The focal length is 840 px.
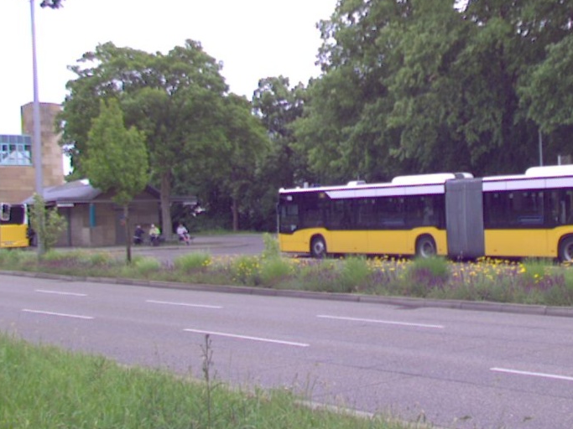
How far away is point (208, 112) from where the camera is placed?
53030 mm

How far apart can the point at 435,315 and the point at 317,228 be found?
61.4ft

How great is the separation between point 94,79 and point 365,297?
38.7 metres

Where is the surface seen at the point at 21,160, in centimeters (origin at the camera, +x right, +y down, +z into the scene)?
(-2183, -435, 7205)

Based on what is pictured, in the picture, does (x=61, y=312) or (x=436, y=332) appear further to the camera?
(x=61, y=312)

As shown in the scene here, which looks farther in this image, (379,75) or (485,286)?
(379,75)

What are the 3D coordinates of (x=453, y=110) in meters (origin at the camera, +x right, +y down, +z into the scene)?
(6.41, -3.89, 31.69)

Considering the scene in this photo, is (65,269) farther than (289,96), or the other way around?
(289,96)

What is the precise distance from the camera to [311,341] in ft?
38.4

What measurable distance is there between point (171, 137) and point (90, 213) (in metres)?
8.12

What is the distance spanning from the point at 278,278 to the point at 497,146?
15.8m

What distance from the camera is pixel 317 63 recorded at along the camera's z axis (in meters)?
38.4

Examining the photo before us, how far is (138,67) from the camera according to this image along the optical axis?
51157 mm

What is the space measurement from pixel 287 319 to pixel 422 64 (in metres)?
19.2

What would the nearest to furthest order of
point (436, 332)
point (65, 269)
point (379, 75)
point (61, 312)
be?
point (436, 332) → point (61, 312) → point (65, 269) → point (379, 75)

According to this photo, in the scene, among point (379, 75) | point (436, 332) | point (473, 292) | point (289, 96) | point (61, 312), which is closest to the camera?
point (436, 332)

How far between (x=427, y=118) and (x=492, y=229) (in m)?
7.13

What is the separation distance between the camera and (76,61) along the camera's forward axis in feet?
176

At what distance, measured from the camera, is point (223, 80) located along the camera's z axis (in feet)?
171

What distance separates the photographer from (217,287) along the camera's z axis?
23.3 m

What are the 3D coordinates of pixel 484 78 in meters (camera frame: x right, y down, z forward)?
(7.99, -5.33, 33.12)

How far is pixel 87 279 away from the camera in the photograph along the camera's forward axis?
95.8 feet

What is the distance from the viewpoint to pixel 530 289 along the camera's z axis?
1652 cm
